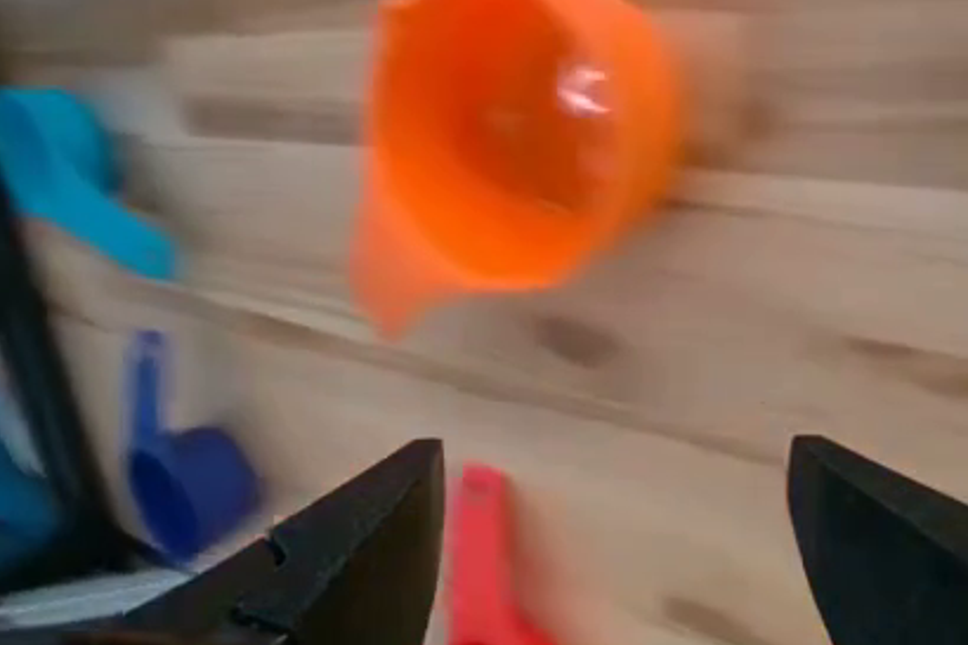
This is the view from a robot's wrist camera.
Q1. I need the distance from the fingertips to the orange cup at (x=525, y=83).
[A] 139 millimetres [B] 288 millimetres
A1. [A] 139 millimetres

Q2. What is the separation between the fingertips and the blue cup at (x=53, y=154)?
[A] 273 millimetres [B] 398 millimetres
A2. [B] 398 millimetres

